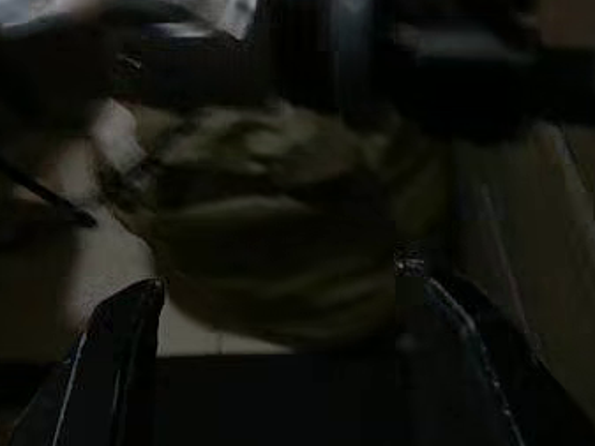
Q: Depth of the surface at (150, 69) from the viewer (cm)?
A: 20 cm
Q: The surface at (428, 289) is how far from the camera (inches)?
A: 4 in
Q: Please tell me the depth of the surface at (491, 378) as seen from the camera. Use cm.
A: 8 cm
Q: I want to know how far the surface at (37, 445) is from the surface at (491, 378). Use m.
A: 0.05 m
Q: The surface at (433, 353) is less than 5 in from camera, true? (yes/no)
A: yes
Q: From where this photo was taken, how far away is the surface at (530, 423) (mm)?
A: 79 mm
